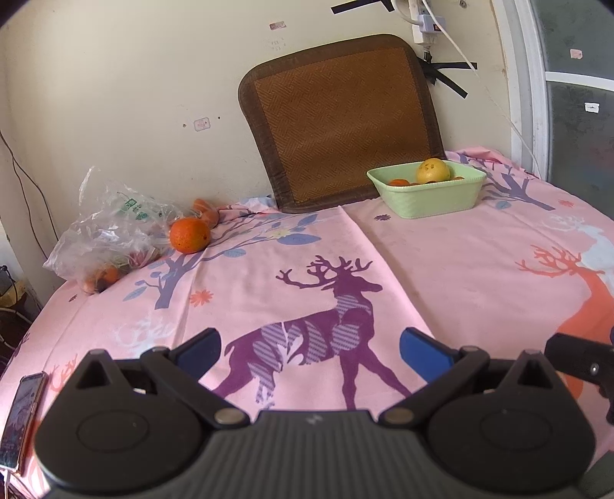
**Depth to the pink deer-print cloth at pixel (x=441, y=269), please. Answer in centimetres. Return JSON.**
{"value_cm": 28.4}

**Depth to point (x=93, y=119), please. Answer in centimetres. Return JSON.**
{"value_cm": 44.9}

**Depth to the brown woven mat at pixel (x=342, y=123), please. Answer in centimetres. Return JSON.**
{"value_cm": 52.8}

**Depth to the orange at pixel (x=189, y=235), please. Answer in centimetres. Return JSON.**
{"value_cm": 43.3}

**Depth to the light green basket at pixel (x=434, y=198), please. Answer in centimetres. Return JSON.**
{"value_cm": 37.5}

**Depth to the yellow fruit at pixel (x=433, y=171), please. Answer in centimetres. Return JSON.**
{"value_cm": 45.2}

